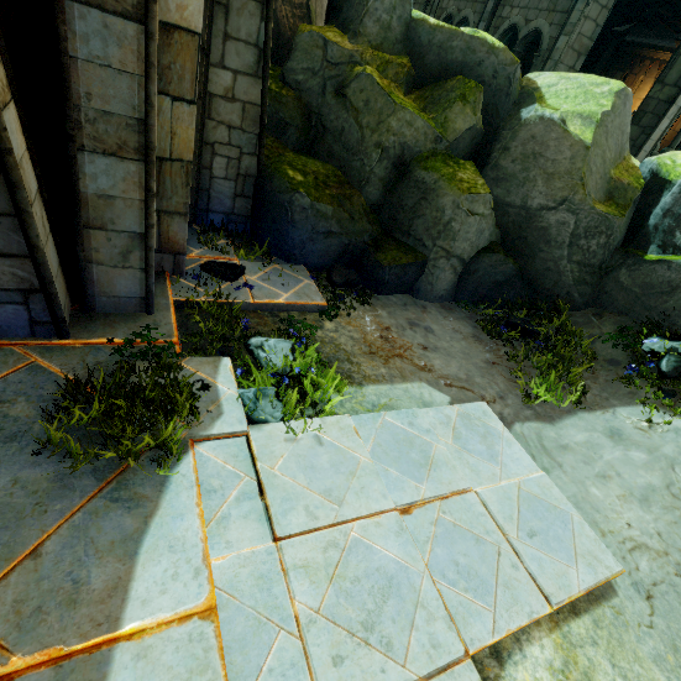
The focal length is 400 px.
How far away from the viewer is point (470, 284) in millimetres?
7710

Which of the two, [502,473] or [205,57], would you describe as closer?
[502,473]

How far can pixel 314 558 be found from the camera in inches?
119

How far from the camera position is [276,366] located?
458 cm

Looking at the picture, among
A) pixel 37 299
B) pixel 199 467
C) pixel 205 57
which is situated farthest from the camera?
pixel 205 57

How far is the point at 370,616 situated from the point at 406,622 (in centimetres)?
28

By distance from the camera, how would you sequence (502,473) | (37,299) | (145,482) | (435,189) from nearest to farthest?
(145,482) < (37,299) < (502,473) < (435,189)

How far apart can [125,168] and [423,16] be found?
6.51m

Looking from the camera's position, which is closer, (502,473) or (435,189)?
(502,473)

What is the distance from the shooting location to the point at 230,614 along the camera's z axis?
2615 millimetres

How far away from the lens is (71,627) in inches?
91.8

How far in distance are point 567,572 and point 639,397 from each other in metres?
3.47

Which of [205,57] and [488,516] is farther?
[205,57]

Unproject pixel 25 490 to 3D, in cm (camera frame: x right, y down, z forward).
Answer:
(-224, 107, 285)

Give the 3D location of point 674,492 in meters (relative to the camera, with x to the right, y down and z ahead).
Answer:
(4.15, 1.89, 4.80)

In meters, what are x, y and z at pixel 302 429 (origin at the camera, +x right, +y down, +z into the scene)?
(-0.38, 0.90, 3.99)

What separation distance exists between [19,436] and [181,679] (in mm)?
2169

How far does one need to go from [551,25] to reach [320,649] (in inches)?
631

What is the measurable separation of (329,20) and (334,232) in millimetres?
4893

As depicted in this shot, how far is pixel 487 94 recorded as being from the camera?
734 cm

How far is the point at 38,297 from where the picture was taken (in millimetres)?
3721

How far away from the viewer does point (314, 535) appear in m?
3.17

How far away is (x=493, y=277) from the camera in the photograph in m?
7.64
